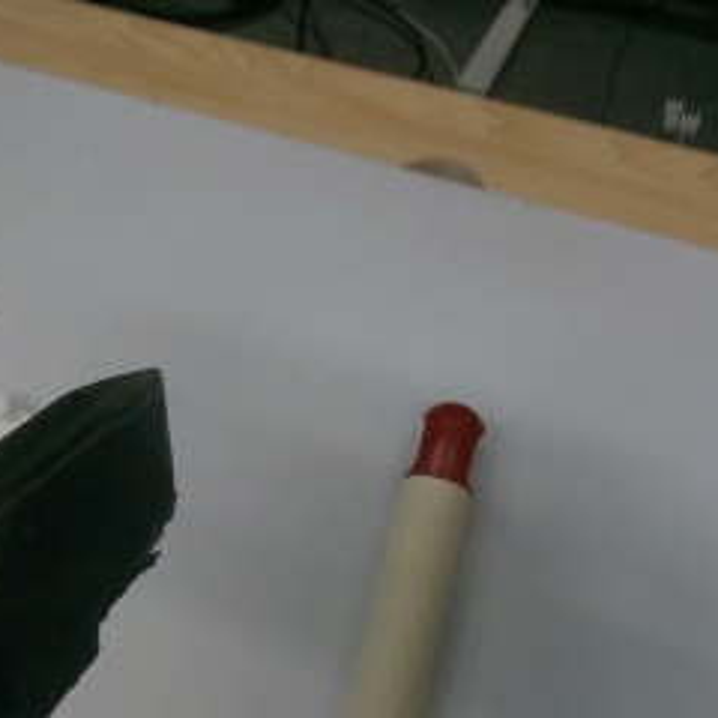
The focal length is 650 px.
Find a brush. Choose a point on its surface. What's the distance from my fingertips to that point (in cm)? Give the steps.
Where the fingertips would meet: pixel (472, 396), depth ≈ 11.2 cm
Brush: pixel (426, 575), depth ≈ 19.2 cm
Ahead = object depth − fingertip depth = 19.2 − 11.2 = 8.0 cm
Right of the fingertips ≈ -0.7 cm
Down from the fingertips ≈ 5.8 cm
Total distance = √(ahead² + right² + down²) = √(8.0² + (-0.7)² + 5.8²) = 9.9 cm
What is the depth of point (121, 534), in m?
0.074
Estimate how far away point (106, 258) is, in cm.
27.6
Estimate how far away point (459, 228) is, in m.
0.296
